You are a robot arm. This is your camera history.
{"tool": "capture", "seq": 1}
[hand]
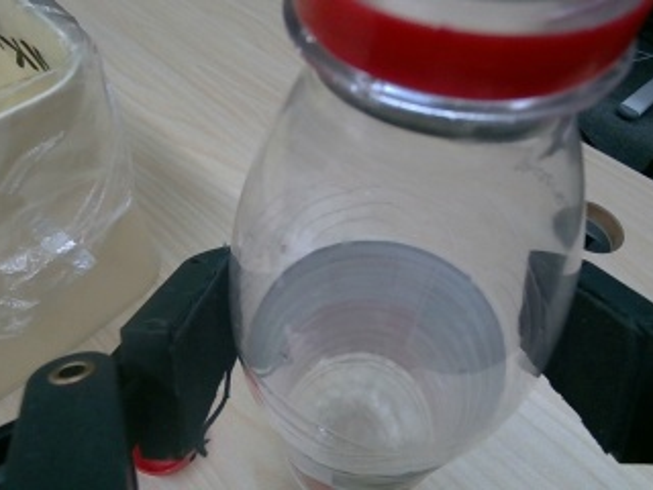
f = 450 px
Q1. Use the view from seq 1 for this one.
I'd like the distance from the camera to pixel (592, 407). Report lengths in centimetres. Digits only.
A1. 7.8

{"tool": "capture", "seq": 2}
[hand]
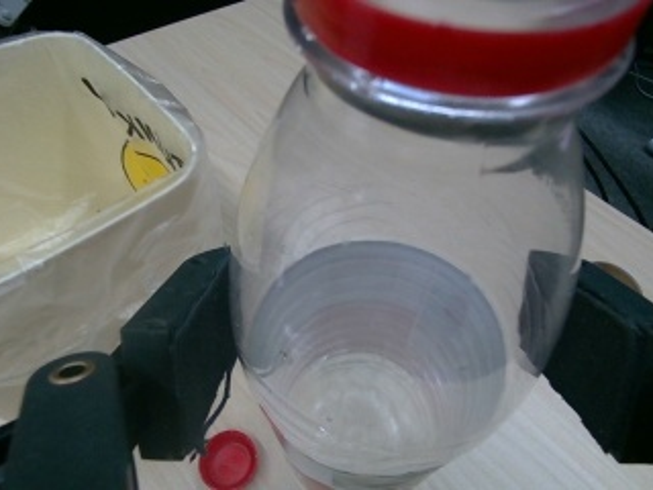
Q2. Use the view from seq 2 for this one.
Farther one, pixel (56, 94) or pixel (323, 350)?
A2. pixel (56, 94)

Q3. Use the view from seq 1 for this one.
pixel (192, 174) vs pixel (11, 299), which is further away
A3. pixel (192, 174)

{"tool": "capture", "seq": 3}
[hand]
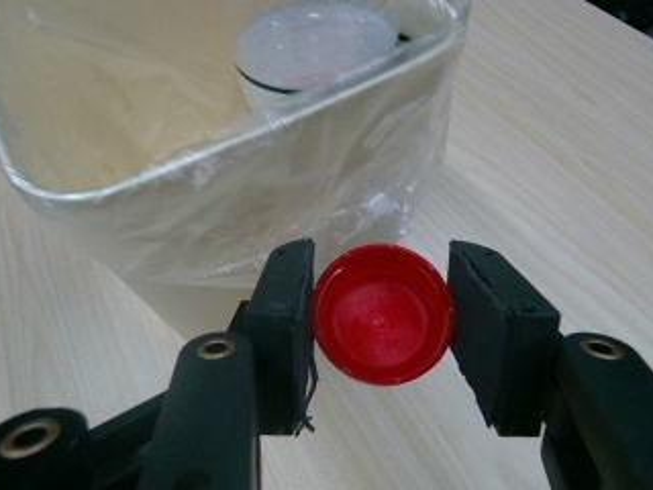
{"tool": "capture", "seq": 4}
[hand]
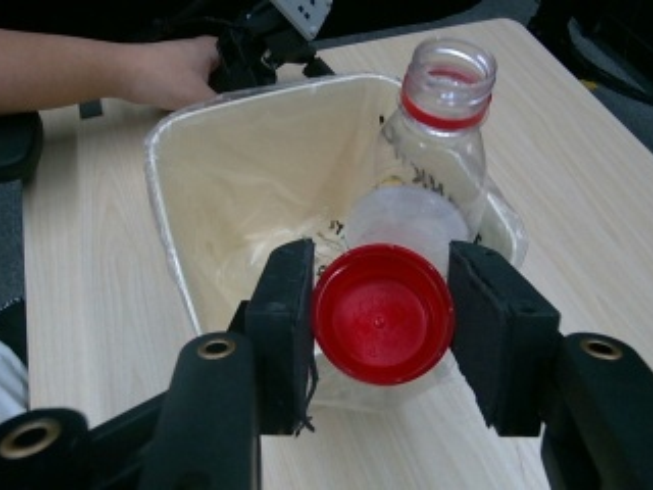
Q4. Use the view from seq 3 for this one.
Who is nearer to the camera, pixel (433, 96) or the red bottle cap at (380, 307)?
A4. red bottle cap at (380, 307)

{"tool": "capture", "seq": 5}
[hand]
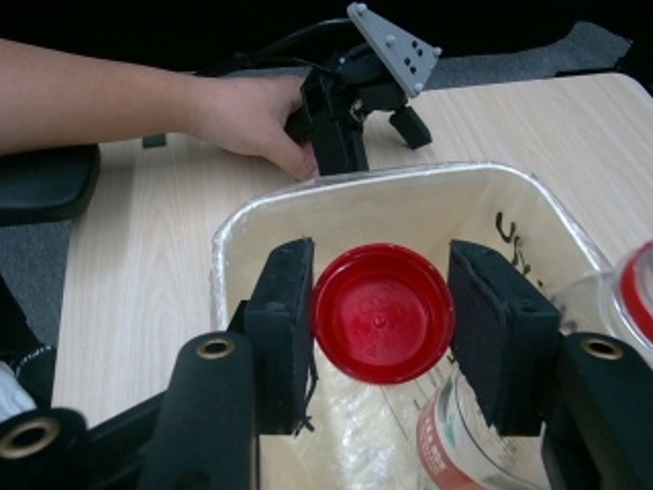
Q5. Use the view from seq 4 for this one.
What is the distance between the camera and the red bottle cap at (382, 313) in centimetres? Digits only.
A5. 9.4

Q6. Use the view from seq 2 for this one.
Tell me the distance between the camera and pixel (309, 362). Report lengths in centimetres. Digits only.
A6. 7.2

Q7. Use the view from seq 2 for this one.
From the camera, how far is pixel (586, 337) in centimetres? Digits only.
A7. 7.7

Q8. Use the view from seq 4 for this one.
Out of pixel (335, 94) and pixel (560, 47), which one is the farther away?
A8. pixel (560, 47)

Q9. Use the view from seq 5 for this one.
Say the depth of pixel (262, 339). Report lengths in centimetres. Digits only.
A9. 7.4

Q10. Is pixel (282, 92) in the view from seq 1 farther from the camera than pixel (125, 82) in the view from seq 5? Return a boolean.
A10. true

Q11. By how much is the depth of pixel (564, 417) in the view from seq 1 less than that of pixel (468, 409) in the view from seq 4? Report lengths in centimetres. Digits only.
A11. 7.1

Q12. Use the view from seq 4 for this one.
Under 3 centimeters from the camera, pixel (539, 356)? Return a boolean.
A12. false

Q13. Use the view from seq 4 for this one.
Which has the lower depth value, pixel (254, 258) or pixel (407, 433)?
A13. pixel (407, 433)

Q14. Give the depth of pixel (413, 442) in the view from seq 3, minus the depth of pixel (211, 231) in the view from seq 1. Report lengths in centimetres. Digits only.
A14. -9.1

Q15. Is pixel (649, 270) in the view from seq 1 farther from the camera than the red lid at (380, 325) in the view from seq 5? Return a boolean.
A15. true

